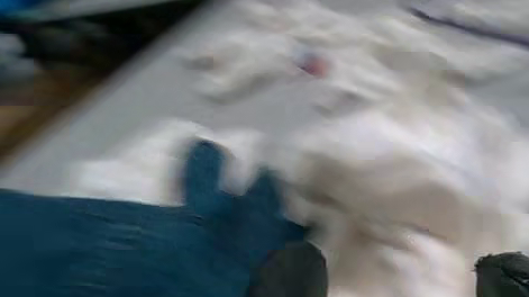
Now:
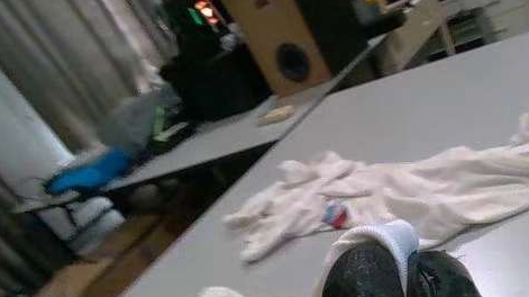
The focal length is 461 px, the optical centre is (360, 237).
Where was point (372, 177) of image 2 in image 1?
[356, 27]
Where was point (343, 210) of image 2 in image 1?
[324, 58]
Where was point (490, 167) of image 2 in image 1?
[488, 25]
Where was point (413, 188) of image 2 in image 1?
[405, 39]
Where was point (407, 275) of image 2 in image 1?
on the gripper
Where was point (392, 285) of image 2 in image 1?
on the gripper
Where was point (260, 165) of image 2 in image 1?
[221, 9]
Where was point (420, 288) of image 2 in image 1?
on the gripper
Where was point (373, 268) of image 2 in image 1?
on the gripper
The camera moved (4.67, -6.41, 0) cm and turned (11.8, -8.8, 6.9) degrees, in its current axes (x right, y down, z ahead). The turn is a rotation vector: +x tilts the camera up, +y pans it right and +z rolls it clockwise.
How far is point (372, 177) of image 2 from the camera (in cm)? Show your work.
Match in image 1: (356, 27)
Lens distortion: small
Corrected for the turn = (356, 27) rotated by (-11.8, 8.8, -6.9) degrees = (407, 130)
Parallax in y = 130 - 177 = -47 px
Pixels from centre = 130 - 237 = -107 px
Depth = (focal length · move down - pixels from centre · move ahead) / parallax = (461 · (-6.41) - (-107) · 0) / (-47) = (-2955.01 - 0) / (-47) = -2955.01 / (-47) = 62.9 cm
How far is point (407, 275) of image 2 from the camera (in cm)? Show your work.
Match in image 1: it moves with the camera, so can't triangulate
Depth by eye ≈ 8.4 cm
